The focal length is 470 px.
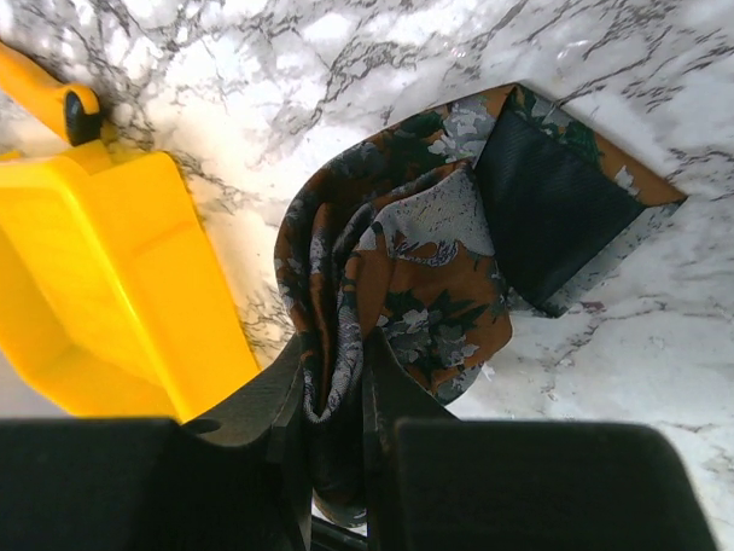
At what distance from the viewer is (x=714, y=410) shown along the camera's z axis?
0.502ft

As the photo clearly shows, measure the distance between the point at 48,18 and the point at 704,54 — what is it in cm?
29.9

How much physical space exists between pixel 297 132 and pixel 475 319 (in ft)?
0.340

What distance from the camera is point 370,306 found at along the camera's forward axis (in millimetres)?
131

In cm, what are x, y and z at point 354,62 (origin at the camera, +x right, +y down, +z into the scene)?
(-0.4, -7.3, 16.2)

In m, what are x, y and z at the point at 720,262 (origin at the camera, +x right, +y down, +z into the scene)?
(0.098, -0.004, 0.130)

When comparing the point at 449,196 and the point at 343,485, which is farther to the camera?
the point at 449,196

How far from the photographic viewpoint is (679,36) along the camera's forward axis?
0.111m

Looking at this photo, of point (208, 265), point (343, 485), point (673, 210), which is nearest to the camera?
point (343, 485)

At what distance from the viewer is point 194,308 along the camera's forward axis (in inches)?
10.28

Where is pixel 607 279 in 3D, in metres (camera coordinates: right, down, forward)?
(0.077, 0.001, 0.151)

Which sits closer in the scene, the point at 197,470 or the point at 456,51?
the point at 197,470

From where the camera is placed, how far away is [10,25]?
276 mm

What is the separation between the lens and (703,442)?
0.161 meters

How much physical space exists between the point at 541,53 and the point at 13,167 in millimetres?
227

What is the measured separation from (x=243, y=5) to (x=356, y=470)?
0.167 metres

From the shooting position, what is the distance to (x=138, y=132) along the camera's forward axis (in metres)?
0.257

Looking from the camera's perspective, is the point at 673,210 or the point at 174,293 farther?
the point at 174,293

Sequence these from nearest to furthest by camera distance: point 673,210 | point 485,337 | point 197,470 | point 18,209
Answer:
1. point 197,470
2. point 673,210
3. point 485,337
4. point 18,209

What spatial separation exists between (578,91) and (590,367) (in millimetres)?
97

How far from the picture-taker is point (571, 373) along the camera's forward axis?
0.583 ft

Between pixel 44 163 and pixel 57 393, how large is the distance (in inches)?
14.61

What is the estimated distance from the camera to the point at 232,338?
0.950 ft
